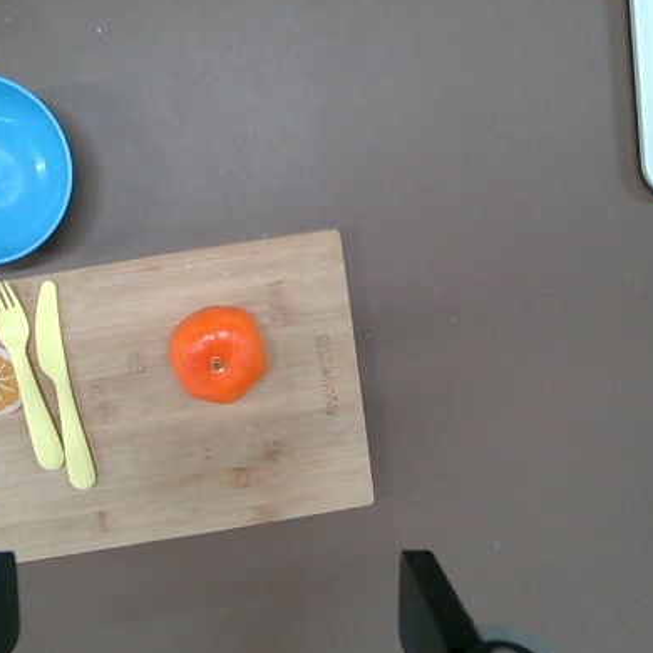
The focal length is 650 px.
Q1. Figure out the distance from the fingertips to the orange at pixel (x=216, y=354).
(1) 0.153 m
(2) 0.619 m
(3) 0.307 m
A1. 3

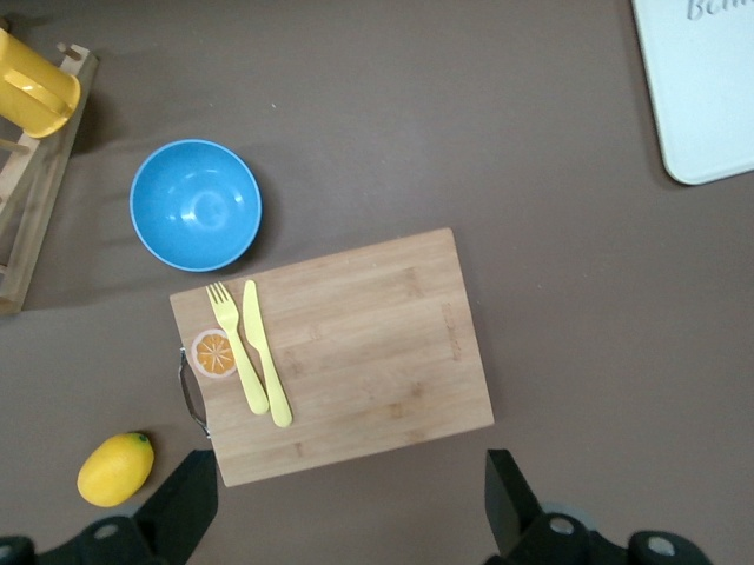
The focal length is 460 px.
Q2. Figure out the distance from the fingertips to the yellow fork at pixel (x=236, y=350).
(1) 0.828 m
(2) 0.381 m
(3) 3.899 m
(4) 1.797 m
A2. 2

